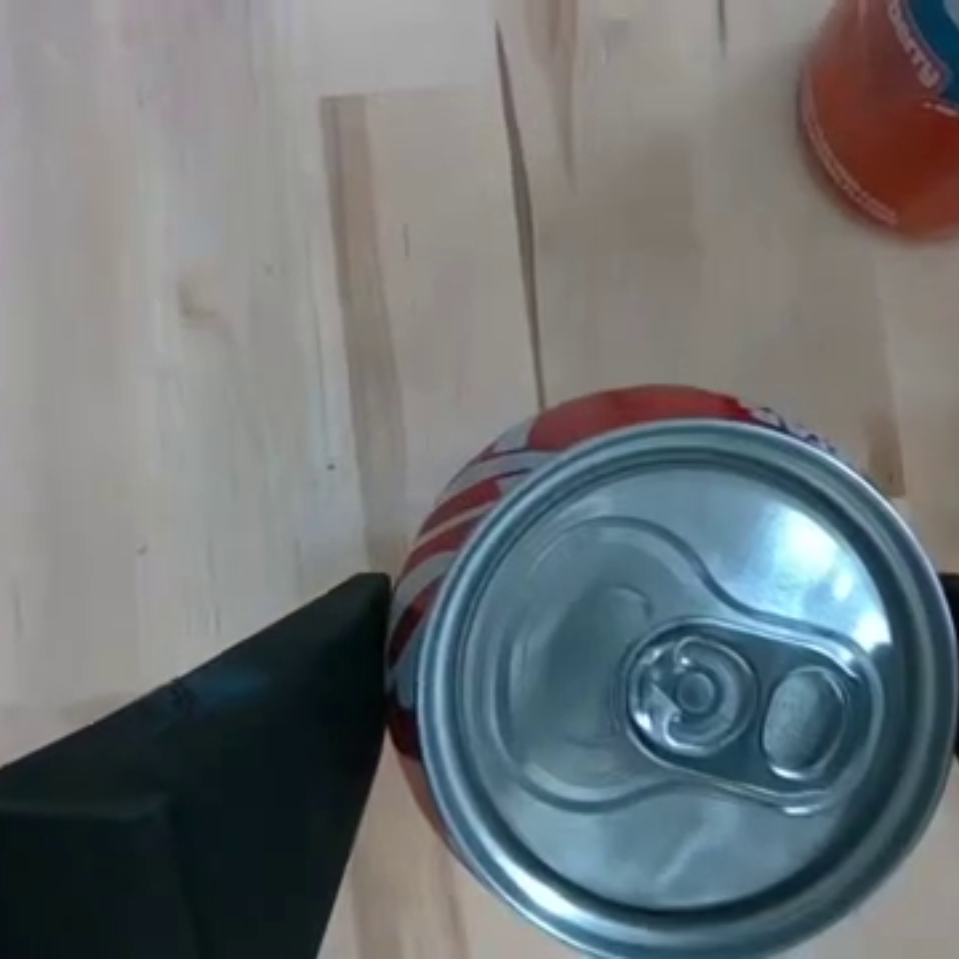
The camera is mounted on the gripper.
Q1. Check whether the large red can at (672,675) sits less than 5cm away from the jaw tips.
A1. yes

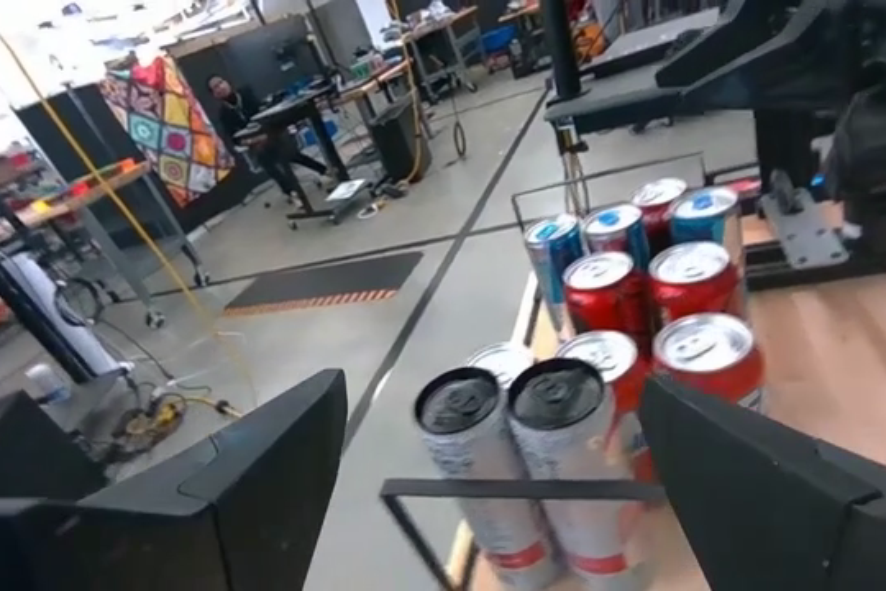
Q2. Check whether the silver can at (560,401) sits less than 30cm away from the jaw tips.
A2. yes

